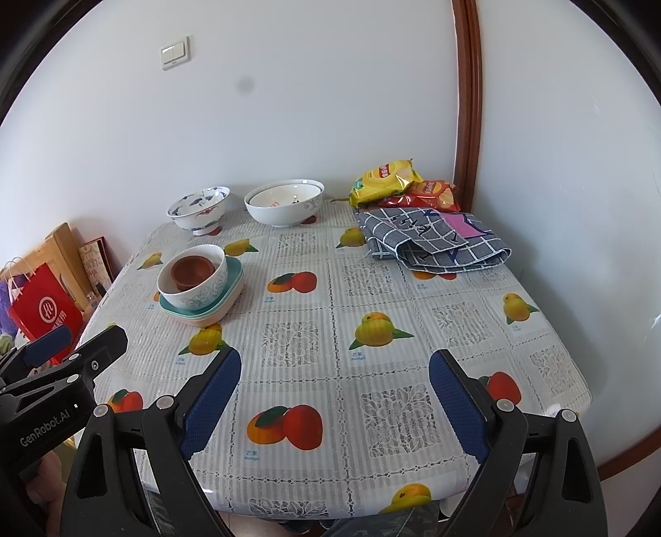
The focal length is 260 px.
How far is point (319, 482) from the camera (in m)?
0.193
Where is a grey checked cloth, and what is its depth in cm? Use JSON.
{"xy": [428, 239], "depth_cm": 45.7}
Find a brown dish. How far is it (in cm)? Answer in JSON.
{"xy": [189, 271], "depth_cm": 36.2}
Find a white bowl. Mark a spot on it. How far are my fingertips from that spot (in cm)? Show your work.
Where the fingertips would meet: at (337, 352), depth ≈ 12.9 cm
White bowl: at (269, 198), depth ≈ 64.3 cm
Forward = object depth - fingertip depth = 64.3 - 12.9 = 51.4 cm
Right of the fingertips ≈ -17.9 cm
Down from the fingertips ≈ -26.0 cm
Straight-line distance = √(forward² + right² + down²) = √(51.4² + (-17.9)² + (-26.0)²) = 60.3 cm
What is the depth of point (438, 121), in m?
0.599
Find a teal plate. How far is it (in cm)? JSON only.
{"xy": [235, 271], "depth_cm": 38.7}
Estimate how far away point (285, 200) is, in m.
0.657
